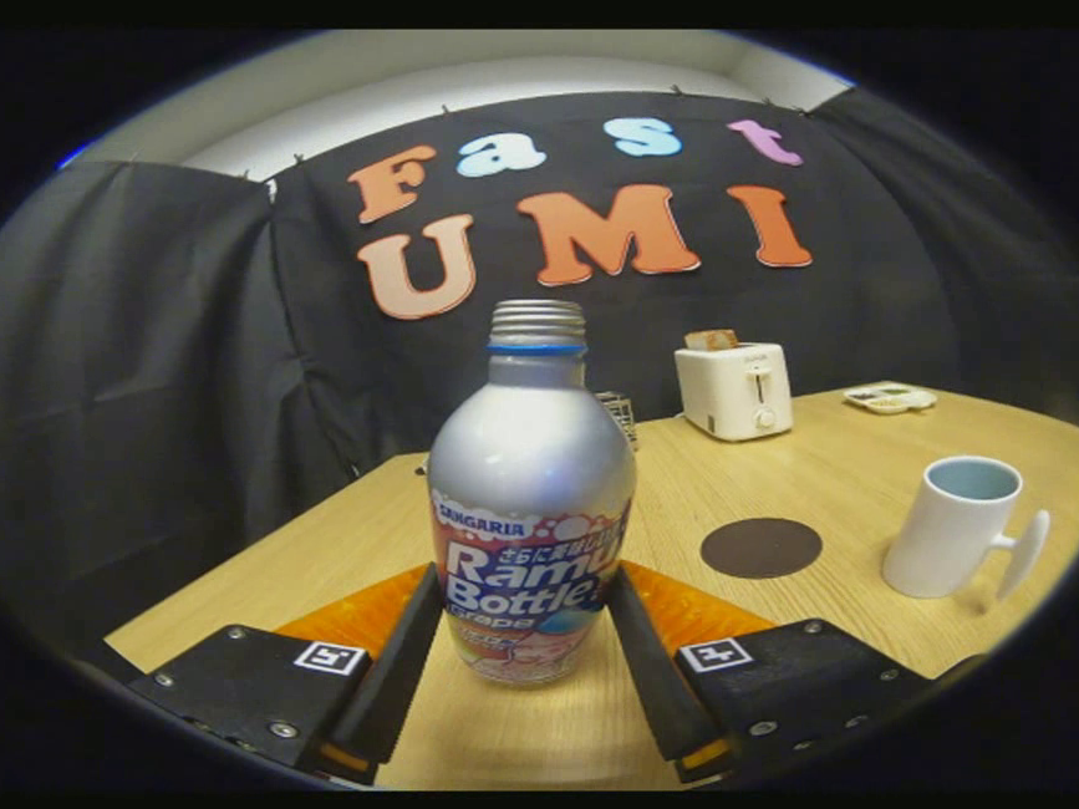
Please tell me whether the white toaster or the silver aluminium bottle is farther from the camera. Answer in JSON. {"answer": "white toaster"}
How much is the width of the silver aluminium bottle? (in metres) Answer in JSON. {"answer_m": 0.058}
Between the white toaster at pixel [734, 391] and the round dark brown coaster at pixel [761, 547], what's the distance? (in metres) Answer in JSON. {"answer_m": 0.332}
